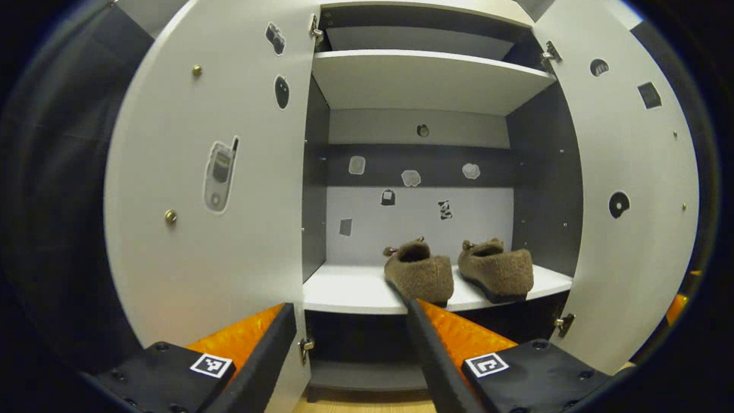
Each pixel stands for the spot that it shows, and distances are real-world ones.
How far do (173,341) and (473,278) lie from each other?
0.428 metres

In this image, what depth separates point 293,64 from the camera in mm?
267

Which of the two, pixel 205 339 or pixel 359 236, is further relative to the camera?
pixel 359 236

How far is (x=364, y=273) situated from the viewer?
524 mm

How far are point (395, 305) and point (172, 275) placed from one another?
30.9cm

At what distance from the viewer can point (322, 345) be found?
1.696ft

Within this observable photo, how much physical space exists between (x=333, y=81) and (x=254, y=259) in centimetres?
45.1

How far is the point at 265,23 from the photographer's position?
0.166 metres

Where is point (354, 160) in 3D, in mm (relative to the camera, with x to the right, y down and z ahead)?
(-30, -133, 606)

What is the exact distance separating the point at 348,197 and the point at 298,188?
295 mm

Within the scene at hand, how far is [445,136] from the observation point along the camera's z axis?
1.968ft

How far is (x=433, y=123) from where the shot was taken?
0.597 metres

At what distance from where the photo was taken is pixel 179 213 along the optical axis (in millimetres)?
107

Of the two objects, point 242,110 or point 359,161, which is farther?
point 359,161

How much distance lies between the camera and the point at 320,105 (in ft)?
1.659

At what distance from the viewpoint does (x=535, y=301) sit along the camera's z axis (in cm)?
44.7

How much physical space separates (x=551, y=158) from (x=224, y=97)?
1.975ft

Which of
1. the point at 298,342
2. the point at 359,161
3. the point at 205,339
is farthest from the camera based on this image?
the point at 359,161

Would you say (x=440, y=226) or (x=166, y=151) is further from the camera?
(x=440, y=226)

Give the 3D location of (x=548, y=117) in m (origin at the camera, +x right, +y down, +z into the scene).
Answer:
(0.423, -0.221, 0.408)

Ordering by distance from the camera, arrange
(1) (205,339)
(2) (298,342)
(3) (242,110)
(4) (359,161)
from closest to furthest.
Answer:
(1) (205,339) < (3) (242,110) < (2) (298,342) < (4) (359,161)

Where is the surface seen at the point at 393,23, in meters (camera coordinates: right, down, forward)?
(0.077, -0.508, 0.436)

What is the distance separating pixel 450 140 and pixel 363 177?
25.9 cm
